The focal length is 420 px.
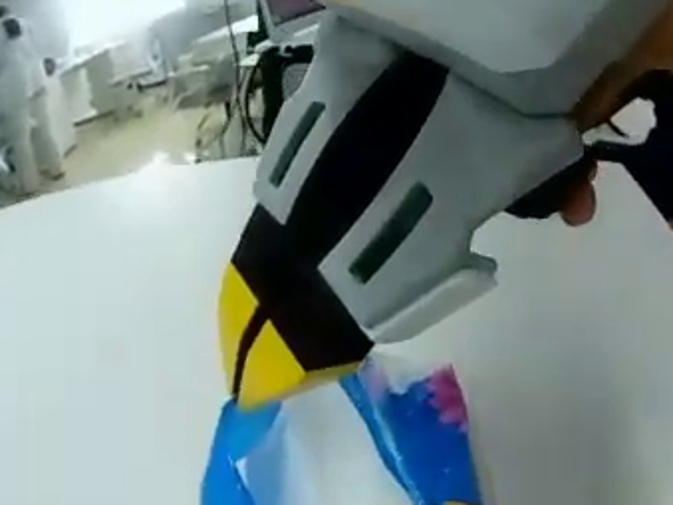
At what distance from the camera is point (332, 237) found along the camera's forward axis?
0.107m

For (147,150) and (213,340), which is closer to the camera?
(213,340)

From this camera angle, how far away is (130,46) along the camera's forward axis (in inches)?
140.43

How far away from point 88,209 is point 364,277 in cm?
46.8

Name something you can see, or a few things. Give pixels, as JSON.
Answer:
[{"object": "white table", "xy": [24, 364]}]

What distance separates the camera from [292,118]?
0.118 meters

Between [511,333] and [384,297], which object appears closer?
[384,297]

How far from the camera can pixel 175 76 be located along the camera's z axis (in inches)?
81.27

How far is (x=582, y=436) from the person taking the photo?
0.170m

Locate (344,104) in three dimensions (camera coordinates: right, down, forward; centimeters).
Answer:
(0.1, -3.8, 10.4)

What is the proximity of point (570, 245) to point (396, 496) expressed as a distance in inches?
9.16

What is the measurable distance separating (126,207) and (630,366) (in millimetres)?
479

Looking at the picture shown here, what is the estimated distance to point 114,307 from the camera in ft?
0.971

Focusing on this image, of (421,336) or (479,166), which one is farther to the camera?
(421,336)

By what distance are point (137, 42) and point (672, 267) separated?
4620 mm

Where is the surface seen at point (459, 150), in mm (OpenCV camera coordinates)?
(23, -20, 78)

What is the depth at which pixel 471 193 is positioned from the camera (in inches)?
3.00

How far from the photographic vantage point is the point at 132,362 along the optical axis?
0.250m
